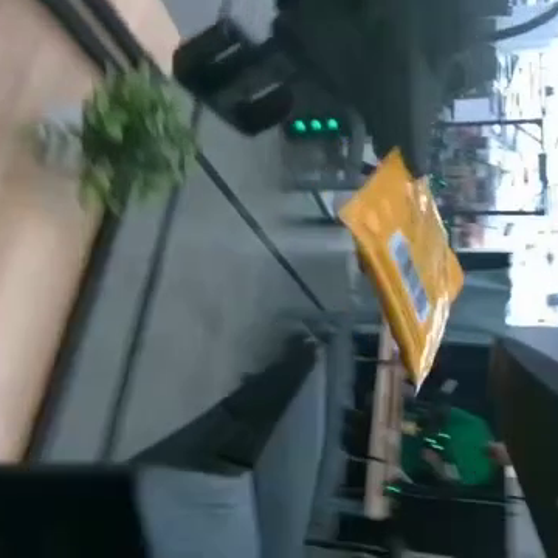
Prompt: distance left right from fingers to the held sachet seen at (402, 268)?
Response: right: 0.8cm

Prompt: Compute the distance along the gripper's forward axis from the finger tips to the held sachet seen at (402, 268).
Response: about 6.9cm

